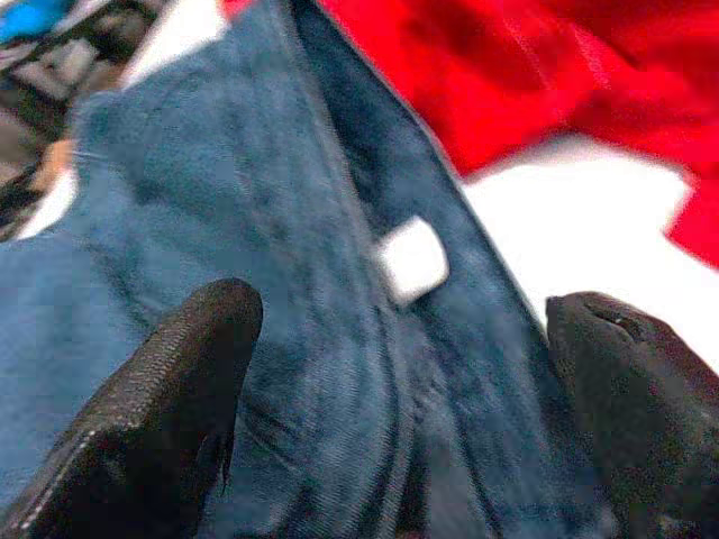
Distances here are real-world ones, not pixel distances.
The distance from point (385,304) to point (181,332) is 54 mm.
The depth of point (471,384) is 111 mm.
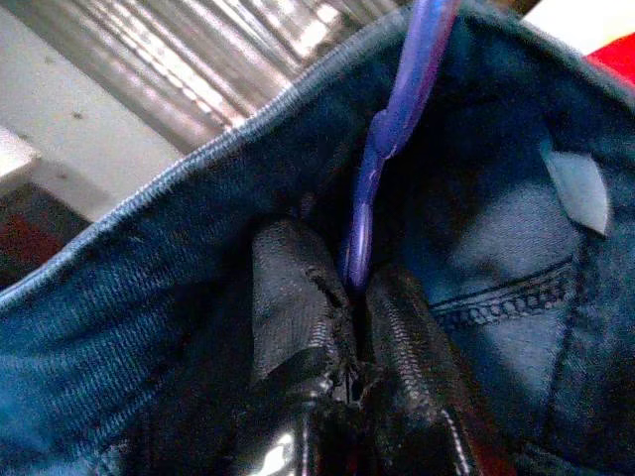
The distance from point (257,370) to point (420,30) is 60 mm.
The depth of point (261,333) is 69 mm.
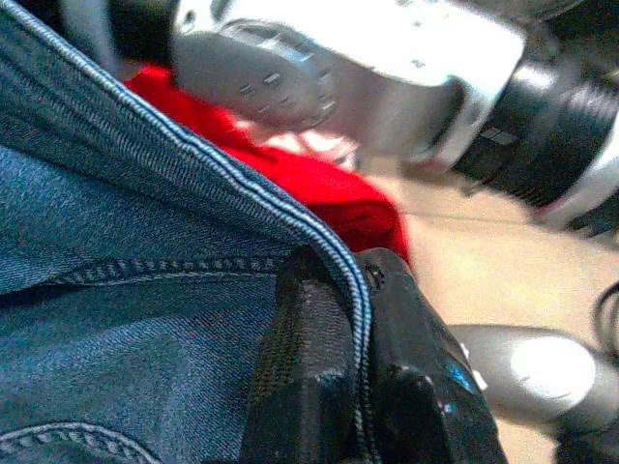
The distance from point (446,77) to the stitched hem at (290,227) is 90 mm.
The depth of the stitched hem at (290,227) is 78 mm.
